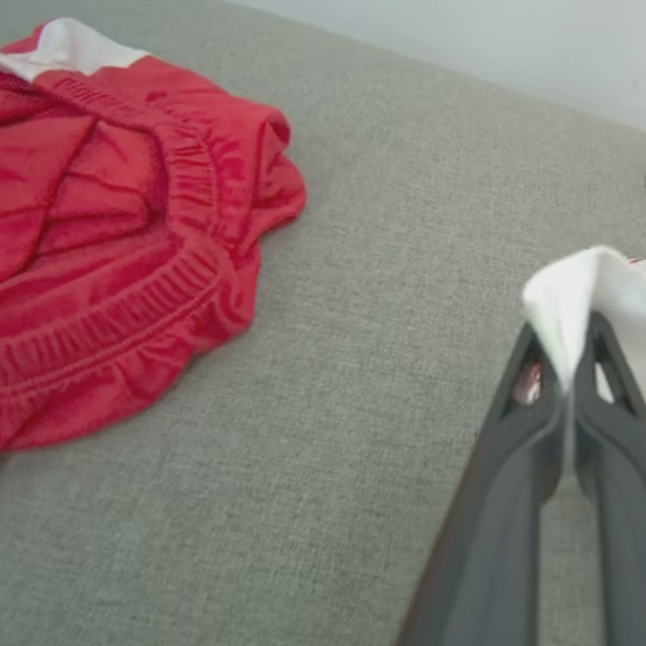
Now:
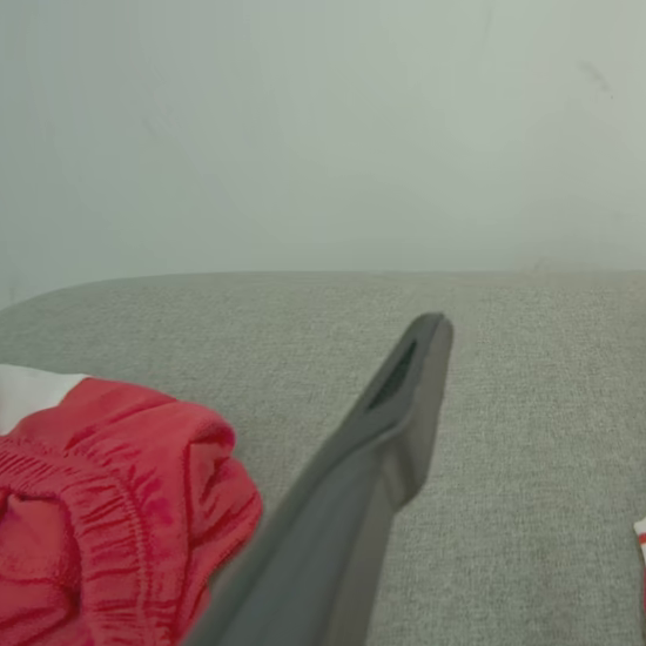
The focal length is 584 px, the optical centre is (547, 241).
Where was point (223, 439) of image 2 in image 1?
[282, 135]
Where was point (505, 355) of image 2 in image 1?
[519, 154]
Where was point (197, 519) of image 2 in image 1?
[261, 185]
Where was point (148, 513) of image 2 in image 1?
[223, 167]
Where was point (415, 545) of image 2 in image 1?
[427, 261]
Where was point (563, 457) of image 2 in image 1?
[554, 239]
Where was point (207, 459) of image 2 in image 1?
[273, 143]
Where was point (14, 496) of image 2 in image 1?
[104, 121]
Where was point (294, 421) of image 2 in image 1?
[333, 147]
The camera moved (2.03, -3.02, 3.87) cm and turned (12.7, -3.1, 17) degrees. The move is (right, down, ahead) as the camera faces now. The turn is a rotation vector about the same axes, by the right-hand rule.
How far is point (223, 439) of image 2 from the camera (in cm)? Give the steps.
In image 1: (282, 135)
Lens distortion: small
Without the rotation = (282, 135) rotated by (-12.7, 3.1, -17) degrees = (319, 340)
Parallax in y = 340 − 439 = -99 px
Pixels from centre = 340 − 241 = 99 px
Depth = (focal length × move down − pixels from centre × move ahead) ÷ parallax = (584 × (-3.02) − 99 × 3.87) ÷ (-99) = (-1763.68 − 383.13) ÷ (-99) = -2146.81 ÷ (-99) = 21.7 cm
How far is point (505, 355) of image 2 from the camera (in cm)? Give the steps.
In image 1: (519, 154)
Lens distortion: small
Without the rotation = (519, 154) rotated by (-12.7, 3.1, -17) degrees = (545, 290)
Parallax in y = 290 − 355 = -65 px
Pixels from centre = 290 − 241 = 49 px
Depth = (focal length × move down − pixels from centre × move ahead) ÷ parallax = (584 × (-3.02) − 49 × 3.87) ÷ (-65) = (-1763.68 − 189.63) ÷ (-65) = -1953.31 ÷ (-65) = 30.1 cm
